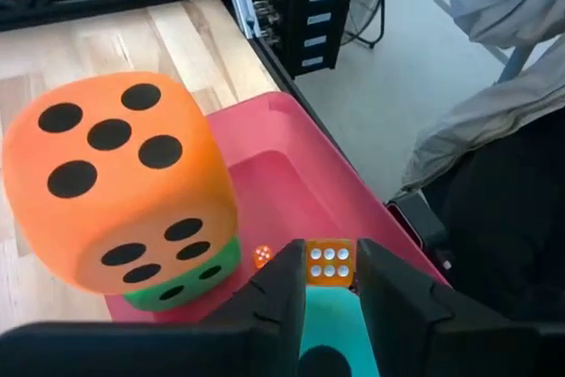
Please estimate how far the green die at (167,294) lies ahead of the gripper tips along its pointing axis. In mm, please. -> 88 millimeters in the pointing direction.
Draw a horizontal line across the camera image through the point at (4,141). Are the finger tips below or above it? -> The finger tips appear below the point at (4,141) in the camera image.
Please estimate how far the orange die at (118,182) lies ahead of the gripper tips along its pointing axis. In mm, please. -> 22 millimeters in the pointing direction.
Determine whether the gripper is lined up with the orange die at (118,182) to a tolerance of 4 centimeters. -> no
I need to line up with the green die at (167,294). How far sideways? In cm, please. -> For the green die at (167,294): 9.9 centimeters left.
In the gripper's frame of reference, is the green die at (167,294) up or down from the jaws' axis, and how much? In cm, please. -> It's 8.4 centimeters down.
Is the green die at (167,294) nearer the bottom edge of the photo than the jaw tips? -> Yes.
